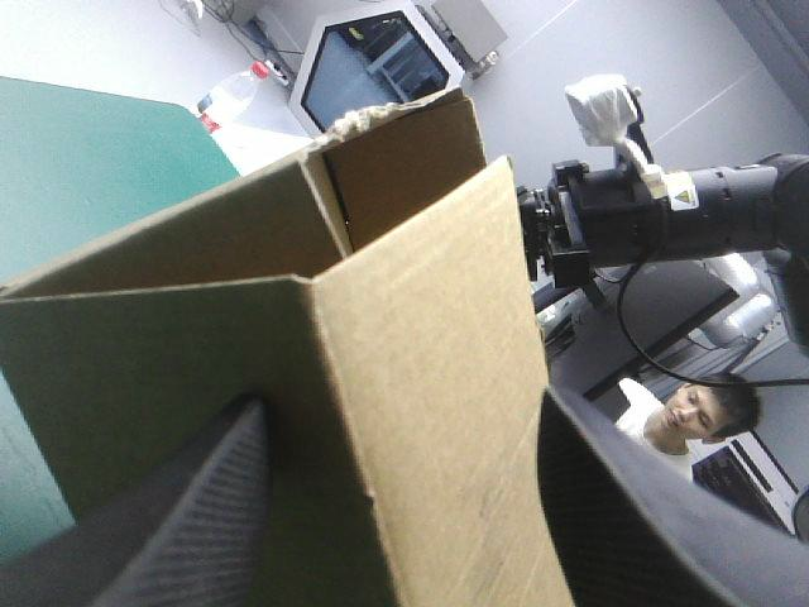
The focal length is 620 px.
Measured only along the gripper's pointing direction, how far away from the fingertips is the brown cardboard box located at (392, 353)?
8 millimeters.
